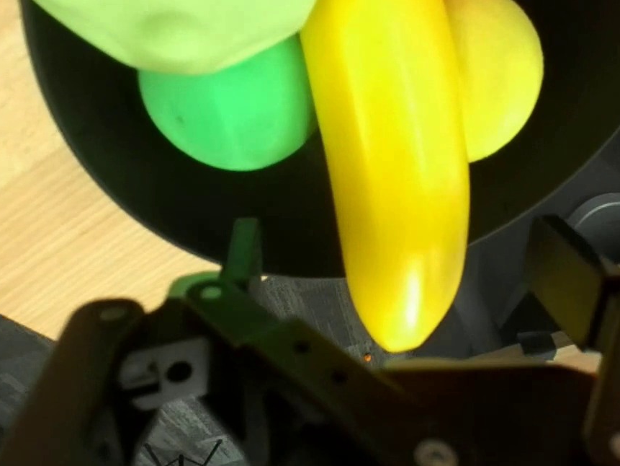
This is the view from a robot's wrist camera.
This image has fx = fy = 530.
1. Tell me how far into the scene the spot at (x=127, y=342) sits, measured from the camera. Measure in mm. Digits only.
101
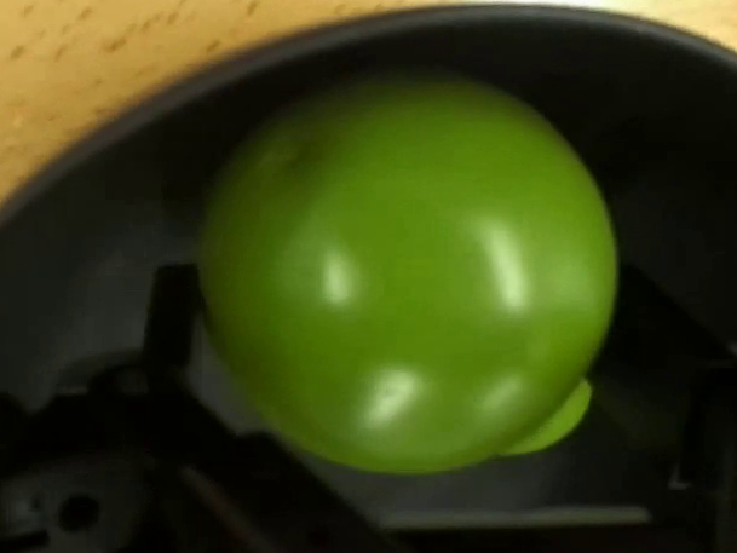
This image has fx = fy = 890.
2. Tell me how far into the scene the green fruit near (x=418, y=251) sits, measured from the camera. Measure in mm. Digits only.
128
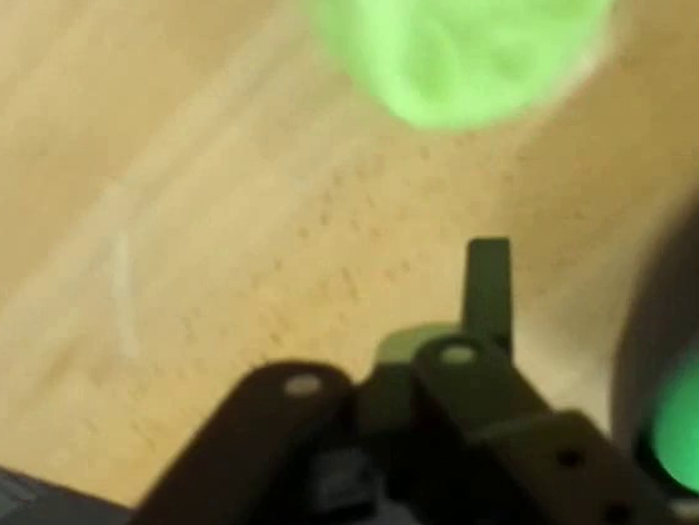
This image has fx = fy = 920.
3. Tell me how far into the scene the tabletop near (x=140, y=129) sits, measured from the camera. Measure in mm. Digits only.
251
